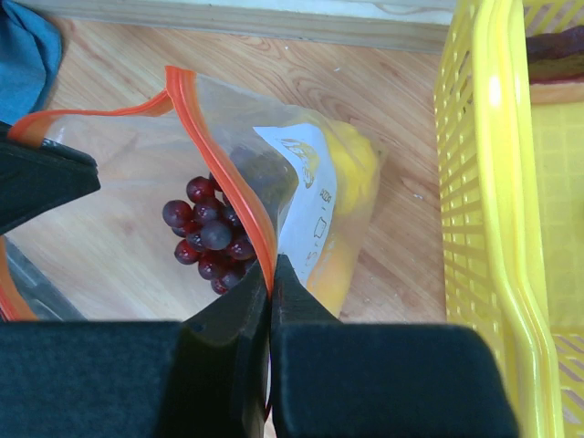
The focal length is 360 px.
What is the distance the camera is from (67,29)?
44.7cm

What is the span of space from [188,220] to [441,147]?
244 millimetres

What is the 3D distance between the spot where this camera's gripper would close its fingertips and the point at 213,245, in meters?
0.10

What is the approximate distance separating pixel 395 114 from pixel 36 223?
44.6 cm

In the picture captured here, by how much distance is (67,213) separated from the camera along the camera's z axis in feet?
1.41

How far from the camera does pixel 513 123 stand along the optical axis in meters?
0.14

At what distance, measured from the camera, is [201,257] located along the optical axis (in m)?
0.26

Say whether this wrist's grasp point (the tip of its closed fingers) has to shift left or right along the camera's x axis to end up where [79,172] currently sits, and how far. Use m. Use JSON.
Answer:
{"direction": "left", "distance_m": 0.095}

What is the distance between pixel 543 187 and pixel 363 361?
40.0cm

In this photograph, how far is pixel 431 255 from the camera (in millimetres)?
363

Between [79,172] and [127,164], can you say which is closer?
[79,172]

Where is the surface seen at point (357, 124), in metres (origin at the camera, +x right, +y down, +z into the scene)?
(0.073, -0.099, 0.383)

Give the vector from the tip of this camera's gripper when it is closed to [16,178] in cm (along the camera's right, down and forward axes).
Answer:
(-11.2, -3.6, 0.4)

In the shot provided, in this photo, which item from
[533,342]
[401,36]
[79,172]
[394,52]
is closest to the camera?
[533,342]

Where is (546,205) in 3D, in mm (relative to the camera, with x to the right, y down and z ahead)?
(252, -11, 345)

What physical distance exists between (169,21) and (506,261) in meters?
0.43

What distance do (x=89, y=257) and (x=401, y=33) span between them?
16.77 inches

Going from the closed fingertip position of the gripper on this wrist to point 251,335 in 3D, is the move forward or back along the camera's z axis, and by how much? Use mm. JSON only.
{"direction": "back", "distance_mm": 76}

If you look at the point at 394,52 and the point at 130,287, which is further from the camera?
the point at 130,287

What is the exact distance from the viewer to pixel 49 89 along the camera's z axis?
1.451 feet

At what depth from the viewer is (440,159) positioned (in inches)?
13.50

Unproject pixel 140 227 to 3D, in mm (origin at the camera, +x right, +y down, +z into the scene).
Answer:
(-173, 13, 414)

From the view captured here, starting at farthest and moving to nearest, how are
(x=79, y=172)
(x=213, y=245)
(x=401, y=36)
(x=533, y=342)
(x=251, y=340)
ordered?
(x=401, y=36), (x=213, y=245), (x=79, y=172), (x=533, y=342), (x=251, y=340)

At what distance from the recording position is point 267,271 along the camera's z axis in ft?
0.39

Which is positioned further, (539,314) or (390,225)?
(390,225)

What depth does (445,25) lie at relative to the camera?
0.33 metres

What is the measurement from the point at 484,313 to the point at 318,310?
0.581ft
